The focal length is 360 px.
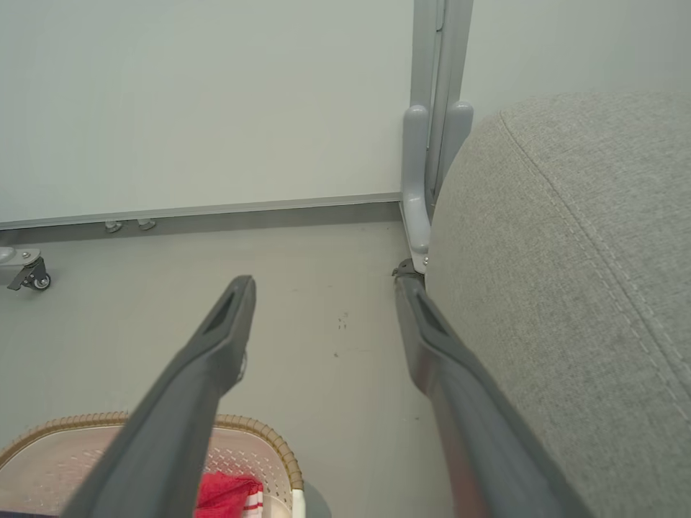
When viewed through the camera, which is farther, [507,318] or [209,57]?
[209,57]

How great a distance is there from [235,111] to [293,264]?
0.287 metres

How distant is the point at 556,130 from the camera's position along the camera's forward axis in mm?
259

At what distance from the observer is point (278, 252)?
2.292 feet

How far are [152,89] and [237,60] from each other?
153mm

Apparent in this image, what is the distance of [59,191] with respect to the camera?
66.9 centimetres

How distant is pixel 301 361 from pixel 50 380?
40.8 cm

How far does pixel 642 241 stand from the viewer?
175mm

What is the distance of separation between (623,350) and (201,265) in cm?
66.8

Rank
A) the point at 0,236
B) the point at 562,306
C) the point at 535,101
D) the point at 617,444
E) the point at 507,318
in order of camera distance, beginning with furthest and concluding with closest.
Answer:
1. the point at 0,236
2. the point at 535,101
3. the point at 507,318
4. the point at 562,306
5. the point at 617,444

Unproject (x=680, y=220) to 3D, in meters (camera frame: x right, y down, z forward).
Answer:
(0.155, -0.018, 0.173)

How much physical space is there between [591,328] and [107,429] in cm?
38.9

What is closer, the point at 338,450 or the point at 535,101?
the point at 535,101

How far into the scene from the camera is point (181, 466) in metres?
0.059

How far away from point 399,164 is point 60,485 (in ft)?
2.119

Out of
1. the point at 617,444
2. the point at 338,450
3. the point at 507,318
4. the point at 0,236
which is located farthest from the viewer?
the point at 0,236

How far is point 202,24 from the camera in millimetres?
489

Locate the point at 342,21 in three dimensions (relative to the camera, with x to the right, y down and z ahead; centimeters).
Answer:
(-0.4, -33.7, 49.7)

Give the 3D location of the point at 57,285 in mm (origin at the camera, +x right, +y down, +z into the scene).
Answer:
(-599, 55, 675)

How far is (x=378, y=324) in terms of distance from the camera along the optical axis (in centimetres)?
55.4

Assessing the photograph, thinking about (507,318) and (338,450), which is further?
(338,450)

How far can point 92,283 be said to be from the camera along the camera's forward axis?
0.671 metres

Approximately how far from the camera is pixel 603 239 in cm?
18.6
